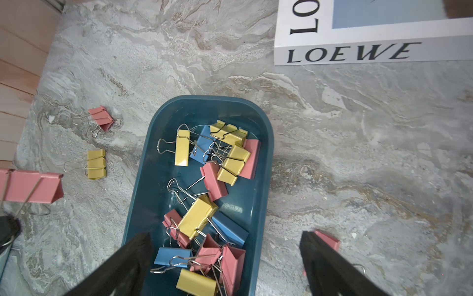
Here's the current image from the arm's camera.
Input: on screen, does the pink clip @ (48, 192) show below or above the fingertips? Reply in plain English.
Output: In the image, the pink clip @ (48, 192) is above the fingertips.
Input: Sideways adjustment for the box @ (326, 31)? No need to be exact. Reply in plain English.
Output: Laterally, the box @ (326, 31) lies away from the gripper tips by 120 millimetres right.
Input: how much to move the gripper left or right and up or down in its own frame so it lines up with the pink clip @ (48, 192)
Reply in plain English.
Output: To center the pink clip @ (48, 192) on the tool axis, the gripper moves 173 millimetres left and 21 millimetres down.
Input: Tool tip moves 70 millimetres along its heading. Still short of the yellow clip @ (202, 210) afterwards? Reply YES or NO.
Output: YES
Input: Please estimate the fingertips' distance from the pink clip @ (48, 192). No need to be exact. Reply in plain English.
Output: The pink clip @ (48, 192) is located 184 millimetres from the end effector's fingertips.
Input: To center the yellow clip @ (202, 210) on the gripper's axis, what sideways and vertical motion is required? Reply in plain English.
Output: In the tool frame, pointing the fingers straight at the yellow clip @ (202, 210) calls for a shift of 34 millimetres left and 83 millimetres down.
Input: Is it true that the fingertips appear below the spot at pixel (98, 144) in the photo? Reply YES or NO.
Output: YES.
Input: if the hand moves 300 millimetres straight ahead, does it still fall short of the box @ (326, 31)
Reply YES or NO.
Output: NO
